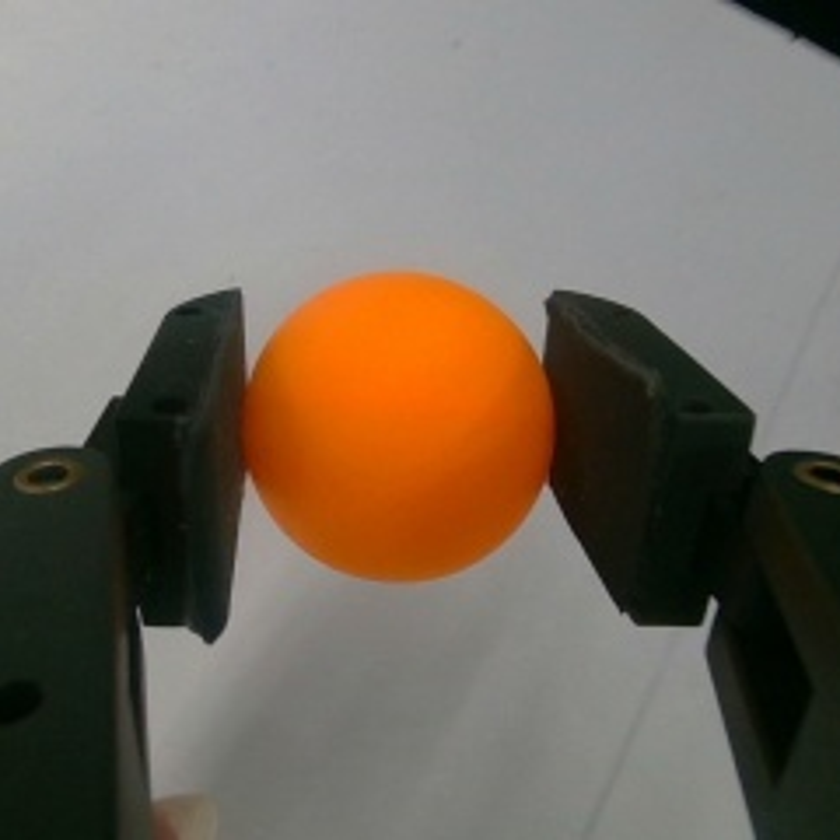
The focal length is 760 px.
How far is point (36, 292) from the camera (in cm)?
19.1
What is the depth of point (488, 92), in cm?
25.9
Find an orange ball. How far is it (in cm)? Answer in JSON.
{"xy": [393, 397], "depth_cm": 9.7}
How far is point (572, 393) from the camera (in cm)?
10.3
